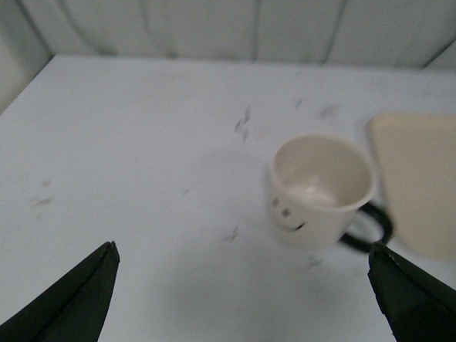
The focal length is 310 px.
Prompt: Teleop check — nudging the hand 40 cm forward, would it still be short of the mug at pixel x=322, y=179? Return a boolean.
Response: false

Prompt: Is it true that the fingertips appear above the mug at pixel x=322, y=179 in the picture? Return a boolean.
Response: False.

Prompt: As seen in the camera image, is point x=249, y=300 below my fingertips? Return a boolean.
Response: True.

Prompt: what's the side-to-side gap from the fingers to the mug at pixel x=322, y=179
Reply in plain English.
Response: Measured sideways from the fingers, the position of the mug at pixel x=322, y=179 is 4.8 in right.

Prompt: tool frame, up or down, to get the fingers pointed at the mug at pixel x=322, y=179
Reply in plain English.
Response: To aim directly at the mug at pixel x=322, y=179, the end effector must shift, in its own frame, down.

